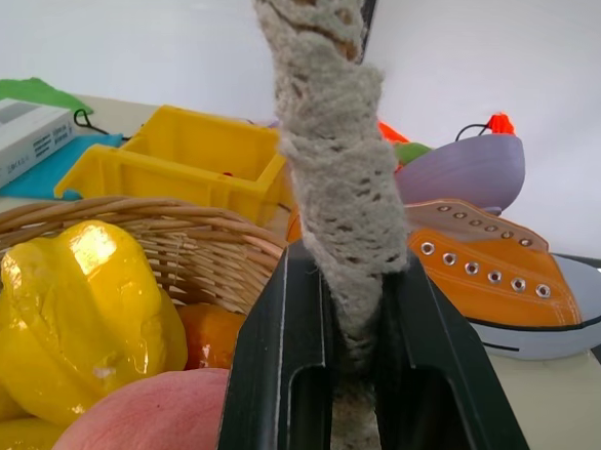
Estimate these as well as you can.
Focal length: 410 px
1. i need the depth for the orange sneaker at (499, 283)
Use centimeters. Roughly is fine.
About 31 cm from the camera.
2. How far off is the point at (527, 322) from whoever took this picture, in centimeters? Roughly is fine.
I'd estimate 30 cm.
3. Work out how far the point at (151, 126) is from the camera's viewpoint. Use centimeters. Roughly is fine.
It's 41 cm away.
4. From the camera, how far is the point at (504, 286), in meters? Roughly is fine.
Around 0.31 m.
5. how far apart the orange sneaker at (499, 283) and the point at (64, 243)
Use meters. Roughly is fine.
Roughly 0.30 m in a straight line.
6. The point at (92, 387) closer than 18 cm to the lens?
yes
